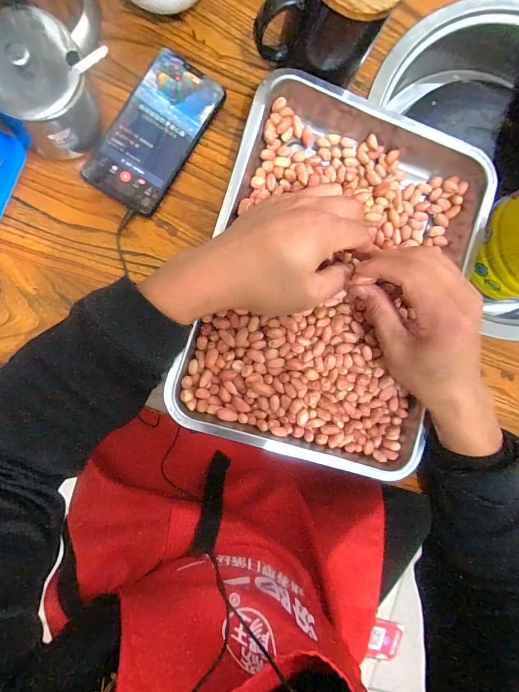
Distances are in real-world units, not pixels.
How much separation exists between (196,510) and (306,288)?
1.229ft

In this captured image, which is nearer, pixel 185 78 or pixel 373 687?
pixel 185 78

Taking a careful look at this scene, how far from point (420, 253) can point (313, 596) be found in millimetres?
492

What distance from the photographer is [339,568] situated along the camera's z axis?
0.549 meters

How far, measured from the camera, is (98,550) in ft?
1.578

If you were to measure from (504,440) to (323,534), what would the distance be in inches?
13.24

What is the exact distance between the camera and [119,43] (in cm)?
34.6

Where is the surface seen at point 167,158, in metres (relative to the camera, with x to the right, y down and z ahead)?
(-0.088, -0.180, 0.342)

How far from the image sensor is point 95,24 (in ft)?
1.121

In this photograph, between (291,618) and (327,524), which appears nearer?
(291,618)

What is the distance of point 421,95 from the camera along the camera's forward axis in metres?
0.462

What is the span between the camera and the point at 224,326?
32.6cm

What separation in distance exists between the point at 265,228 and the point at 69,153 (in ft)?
0.727

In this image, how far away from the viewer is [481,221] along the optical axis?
14.26 inches

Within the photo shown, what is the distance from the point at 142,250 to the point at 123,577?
41.1 cm

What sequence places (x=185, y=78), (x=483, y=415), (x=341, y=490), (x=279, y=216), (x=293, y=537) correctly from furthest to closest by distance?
(x=341, y=490) → (x=293, y=537) → (x=185, y=78) → (x=483, y=415) → (x=279, y=216)

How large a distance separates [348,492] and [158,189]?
53.2 centimetres

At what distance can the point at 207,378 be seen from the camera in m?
0.333

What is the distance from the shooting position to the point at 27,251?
1.073ft

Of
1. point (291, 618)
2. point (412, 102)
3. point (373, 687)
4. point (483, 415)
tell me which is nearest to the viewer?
point (483, 415)

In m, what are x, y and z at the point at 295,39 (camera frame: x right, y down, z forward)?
(0.033, -0.282, 0.327)

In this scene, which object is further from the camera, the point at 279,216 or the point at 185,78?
the point at 185,78

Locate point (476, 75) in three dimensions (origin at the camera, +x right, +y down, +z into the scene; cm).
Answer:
(29.3, -36.6, 48.1)
